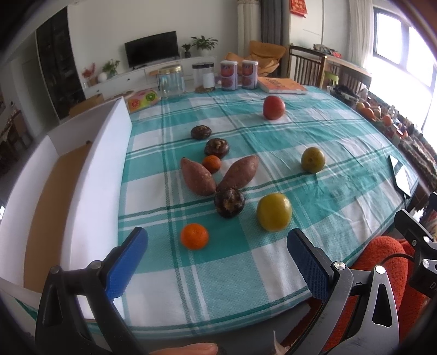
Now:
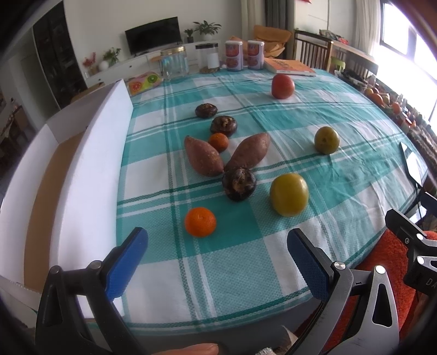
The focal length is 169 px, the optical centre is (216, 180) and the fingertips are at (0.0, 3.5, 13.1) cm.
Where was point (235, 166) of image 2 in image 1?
[225, 187]
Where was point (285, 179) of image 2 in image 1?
[270, 199]
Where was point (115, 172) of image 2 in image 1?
[116, 189]
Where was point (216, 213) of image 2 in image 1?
[208, 229]
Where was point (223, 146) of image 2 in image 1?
[216, 167]
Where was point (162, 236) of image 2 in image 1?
[160, 248]
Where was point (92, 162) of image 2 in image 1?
[97, 179]
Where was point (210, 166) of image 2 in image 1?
[203, 187]
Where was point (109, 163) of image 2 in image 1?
[110, 180]
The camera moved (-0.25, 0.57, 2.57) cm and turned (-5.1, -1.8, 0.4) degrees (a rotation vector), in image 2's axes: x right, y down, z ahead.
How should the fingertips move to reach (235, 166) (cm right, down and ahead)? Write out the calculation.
Match in image 1: (225, 187)
Lens distortion: small
Corrected for the turn = (225, 187) rotated by (5.1, 1.8, -0.4) degrees = (230, 172)
Disparity in y = 172 - 166 = 6 px, too small to triangulate
Estimated depth ~ 21.8 cm
Right of the camera = (x - centre x) * depth / focal length = (235 - 216) * 21.8 / 169 = 2.5 cm
Down from the camera = (y - centre y) * depth / focal length = (166 - 180) * 21.8 / 169 = -1.8 cm
Offset = (right, down, depth) - fingertips = (2.5, -1.8, 21.8) - (0.0, 3.5, 13.1) = (2.5, -5.3, 8.7) cm
Would closing now pinch that exact spot? no
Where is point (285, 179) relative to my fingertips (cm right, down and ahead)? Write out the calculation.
Match in image 1: (270, 199)
Lens distortion: small
Corrected for the turn = (270, 199) rotated by (5.1, 1.8, -0.4) degrees = (276, 184)
Disparity in x = 276 - 285 = -9 px, too small to triangulate
Estimated depth ~ 17.6 cm
Right of the camera ~ 7.7 cm
Down from the camera ~ -0.1 cm
Offset = (right, down, depth) - fingertips = (7.7, -0.1, 17.6) - (0.0, 3.5, 13.1) = (7.7, -3.6, 4.5) cm
Would closing now pinch that exact spot? no
